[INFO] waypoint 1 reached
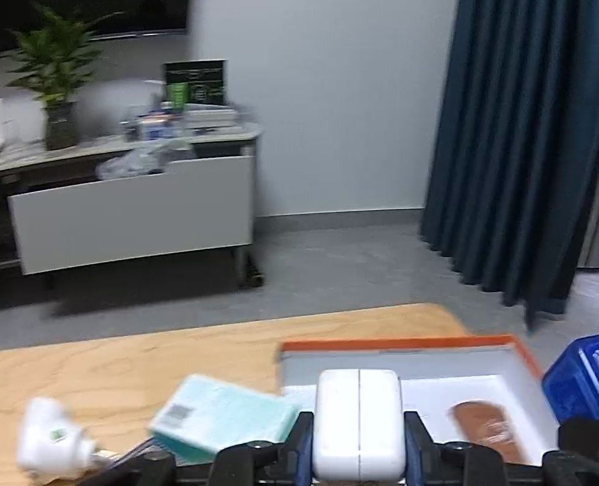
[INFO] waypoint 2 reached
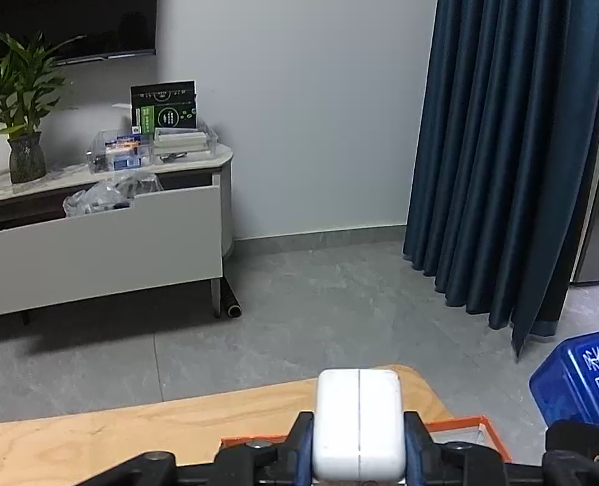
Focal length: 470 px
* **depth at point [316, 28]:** 118.6 cm
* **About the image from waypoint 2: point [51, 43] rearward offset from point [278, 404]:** 57.4 cm
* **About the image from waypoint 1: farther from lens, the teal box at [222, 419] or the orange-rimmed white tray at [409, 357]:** The orange-rimmed white tray
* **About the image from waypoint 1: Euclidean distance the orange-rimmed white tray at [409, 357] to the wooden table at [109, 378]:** 24.5 cm
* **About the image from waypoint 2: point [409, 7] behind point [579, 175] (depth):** 41.0 cm
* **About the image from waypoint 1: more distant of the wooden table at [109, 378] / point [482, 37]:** Point [482, 37]
